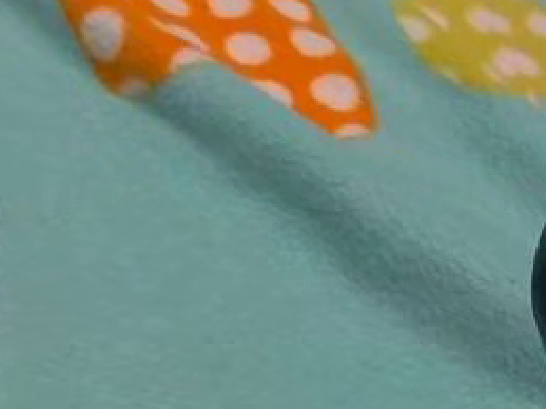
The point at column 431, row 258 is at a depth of 11 inches.
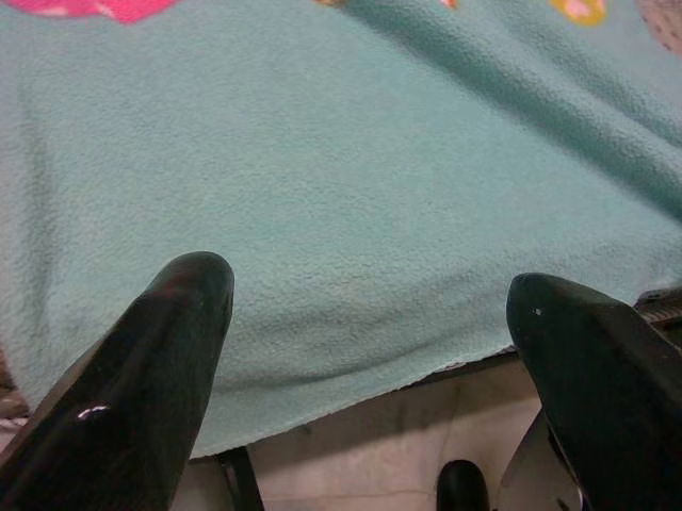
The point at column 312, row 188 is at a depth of 7 inches.
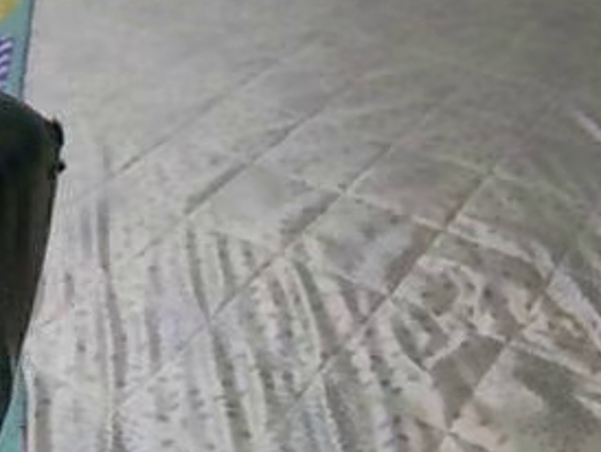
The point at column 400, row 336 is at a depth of 26 inches.
